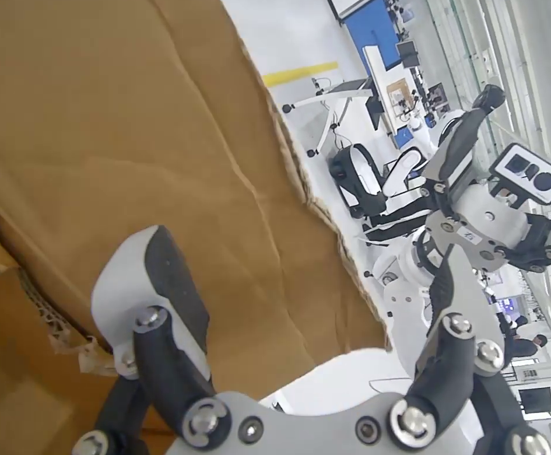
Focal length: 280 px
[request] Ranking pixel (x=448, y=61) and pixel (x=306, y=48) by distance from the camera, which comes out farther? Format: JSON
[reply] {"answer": "pixel (x=448, y=61)"}
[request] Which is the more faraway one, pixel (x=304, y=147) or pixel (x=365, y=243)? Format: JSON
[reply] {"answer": "pixel (x=365, y=243)"}
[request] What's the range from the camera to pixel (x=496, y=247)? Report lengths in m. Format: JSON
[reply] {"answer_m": 0.19}
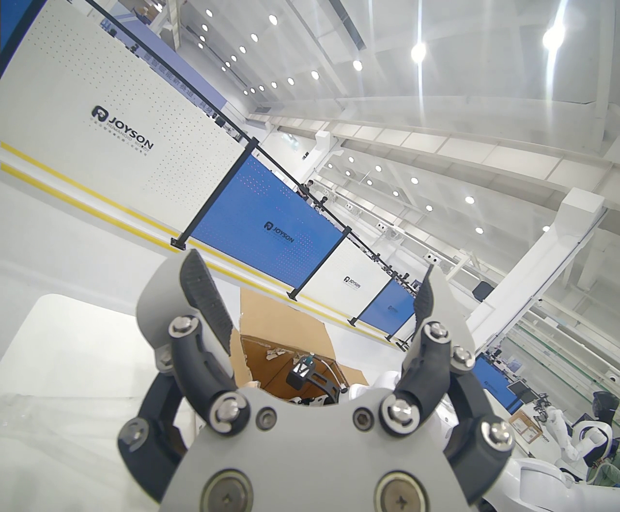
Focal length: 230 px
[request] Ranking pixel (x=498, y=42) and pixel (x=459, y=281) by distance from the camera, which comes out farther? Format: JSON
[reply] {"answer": "pixel (x=459, y=281)"}
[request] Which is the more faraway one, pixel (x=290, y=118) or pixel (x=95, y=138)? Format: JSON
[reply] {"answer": "pixel (x=290, y=118)"}
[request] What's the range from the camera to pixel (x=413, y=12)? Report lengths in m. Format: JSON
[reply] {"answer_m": 6.03}
